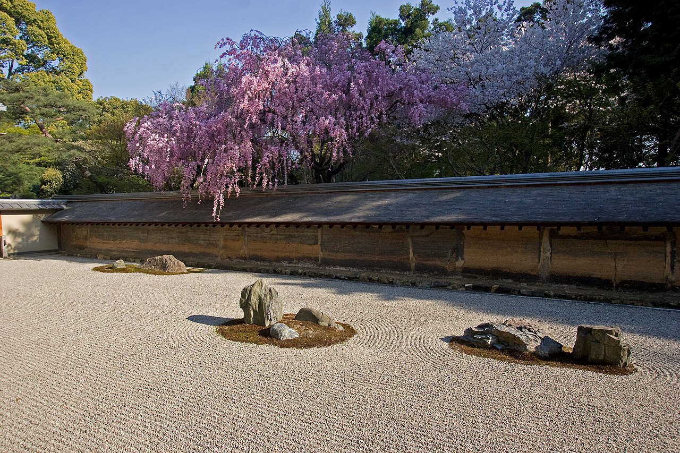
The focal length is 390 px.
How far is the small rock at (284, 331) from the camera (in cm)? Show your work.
Endpoints: (272, 324), (297, 337)
True size: about 35.5 cm
Apparent size = sqrt((297 - 272)^2 + (337 - 324)^2) = 28 px
Depth = focal length * true size / apparent size = 390 * 35.5 / 28 = 494.5 cm
